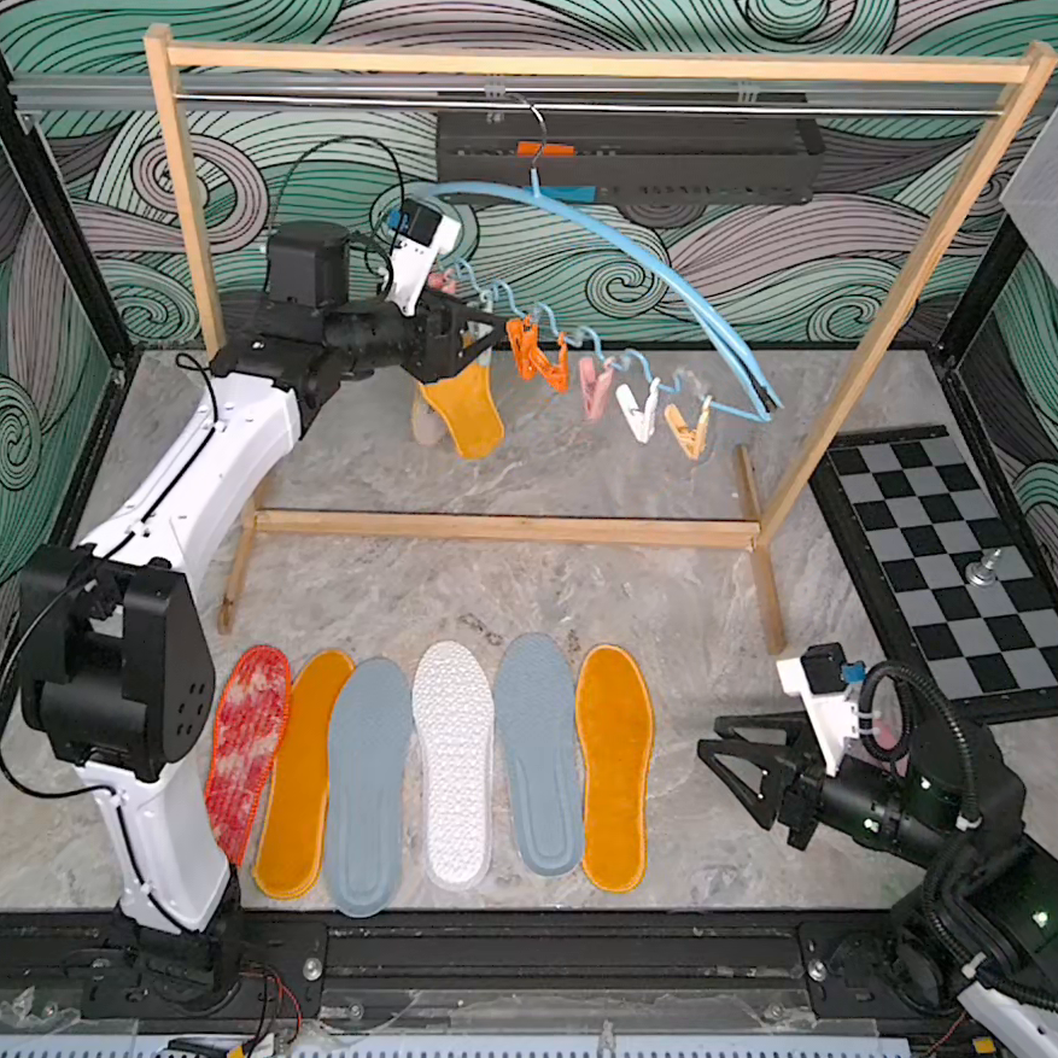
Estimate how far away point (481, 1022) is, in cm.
73.4
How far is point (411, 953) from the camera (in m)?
0.778
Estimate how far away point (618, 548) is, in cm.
103.1
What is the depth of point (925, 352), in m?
1.243
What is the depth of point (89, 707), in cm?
50.3
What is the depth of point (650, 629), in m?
0.970
